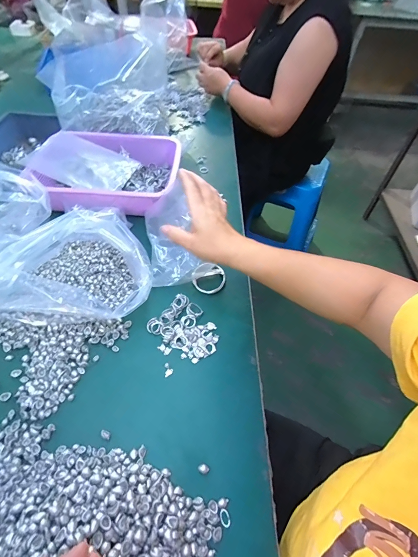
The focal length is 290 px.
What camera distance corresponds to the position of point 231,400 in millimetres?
402

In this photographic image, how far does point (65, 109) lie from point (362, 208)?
1462 millimetres

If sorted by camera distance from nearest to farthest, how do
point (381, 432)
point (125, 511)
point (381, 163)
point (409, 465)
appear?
point (409, 465) → point (125, 511) → point (381, 432) → point (381, 163)

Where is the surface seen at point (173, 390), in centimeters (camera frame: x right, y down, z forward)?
(-4.9, 15.7, 40.6)

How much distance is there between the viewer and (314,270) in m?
0.351

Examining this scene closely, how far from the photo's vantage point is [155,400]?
1.305ft

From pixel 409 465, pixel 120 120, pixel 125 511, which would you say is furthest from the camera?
pixel 120 120

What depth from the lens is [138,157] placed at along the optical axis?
0.693 m

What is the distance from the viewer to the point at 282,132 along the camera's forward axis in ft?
2.735

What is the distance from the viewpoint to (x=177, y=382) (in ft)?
1.357

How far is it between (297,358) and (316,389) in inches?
4.99

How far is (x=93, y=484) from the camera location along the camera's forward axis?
0.323m

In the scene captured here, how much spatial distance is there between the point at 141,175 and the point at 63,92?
0.846ft

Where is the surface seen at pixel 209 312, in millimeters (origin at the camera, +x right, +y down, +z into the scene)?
(0, 57, 480)

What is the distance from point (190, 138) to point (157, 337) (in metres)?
0.547

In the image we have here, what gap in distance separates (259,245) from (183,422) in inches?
10.07

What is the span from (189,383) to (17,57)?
4.875 ft

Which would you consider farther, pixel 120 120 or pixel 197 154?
pixel 197 154

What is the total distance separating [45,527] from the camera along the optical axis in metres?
0.284

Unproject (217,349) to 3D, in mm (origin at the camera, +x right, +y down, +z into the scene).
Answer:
(13, 109, 444)

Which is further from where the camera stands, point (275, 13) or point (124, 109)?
point (275, 13)

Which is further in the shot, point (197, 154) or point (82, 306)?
point (197, 154)

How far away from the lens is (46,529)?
0.284 meters
